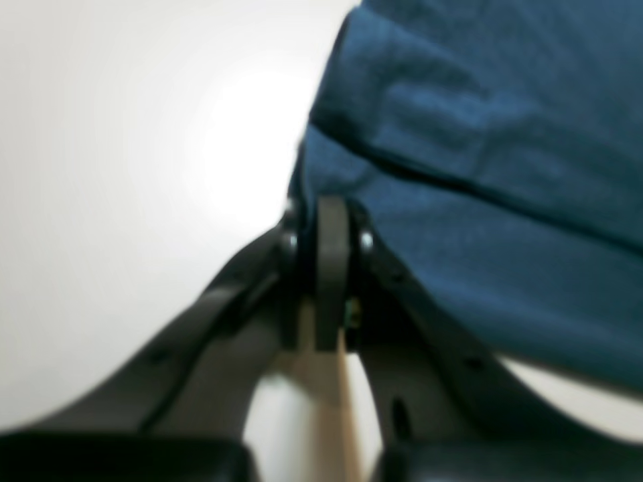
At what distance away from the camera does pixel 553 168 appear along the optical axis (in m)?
0.159

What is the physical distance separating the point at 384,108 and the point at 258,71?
54 mm

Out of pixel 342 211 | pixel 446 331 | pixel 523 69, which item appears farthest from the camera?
pixel 523 69

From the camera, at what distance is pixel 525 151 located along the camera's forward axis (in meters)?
0.159

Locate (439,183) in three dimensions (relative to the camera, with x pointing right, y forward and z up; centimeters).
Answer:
(4.9, 15.2, 2.4)

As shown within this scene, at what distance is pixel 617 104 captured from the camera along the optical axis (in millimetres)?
179

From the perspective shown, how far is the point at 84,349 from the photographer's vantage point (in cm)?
12.3

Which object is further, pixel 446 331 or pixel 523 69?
pixel 523 69

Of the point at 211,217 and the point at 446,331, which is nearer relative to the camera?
the point at 446,331

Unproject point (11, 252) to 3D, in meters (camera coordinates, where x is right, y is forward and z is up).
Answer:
(-0.110, 0.125, -0.004)

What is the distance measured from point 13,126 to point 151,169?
0.054 metres

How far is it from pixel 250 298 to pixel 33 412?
98 mm

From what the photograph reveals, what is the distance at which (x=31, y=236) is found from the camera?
0.127m

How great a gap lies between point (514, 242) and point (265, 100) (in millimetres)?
119

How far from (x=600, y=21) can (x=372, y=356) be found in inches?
8.36

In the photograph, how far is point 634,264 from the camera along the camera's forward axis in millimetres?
157

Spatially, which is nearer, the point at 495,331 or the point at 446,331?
the point at 446,331

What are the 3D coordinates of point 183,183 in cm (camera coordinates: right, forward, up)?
(-5.3, 13.8, 2.2)

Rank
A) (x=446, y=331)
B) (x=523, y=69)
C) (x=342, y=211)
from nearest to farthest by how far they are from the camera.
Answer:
1. (x=446, y=331)
2. (x=342, y=211)
3. (x=523, y=69)

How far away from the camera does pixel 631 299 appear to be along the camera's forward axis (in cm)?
15.3

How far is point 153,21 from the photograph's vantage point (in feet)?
0.493

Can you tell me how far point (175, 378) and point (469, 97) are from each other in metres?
0.159

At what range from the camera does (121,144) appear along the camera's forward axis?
0.453 feet
